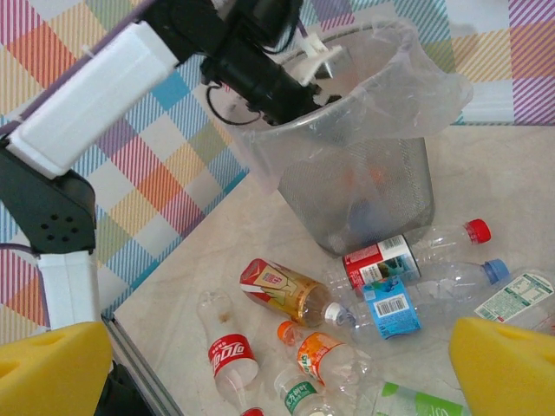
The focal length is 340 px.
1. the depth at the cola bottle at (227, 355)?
460 mm
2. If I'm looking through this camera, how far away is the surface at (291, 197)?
479 mm
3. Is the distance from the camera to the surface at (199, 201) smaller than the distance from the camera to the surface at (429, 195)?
No
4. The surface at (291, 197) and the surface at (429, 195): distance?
211 mm
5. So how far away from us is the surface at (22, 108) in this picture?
638 mm
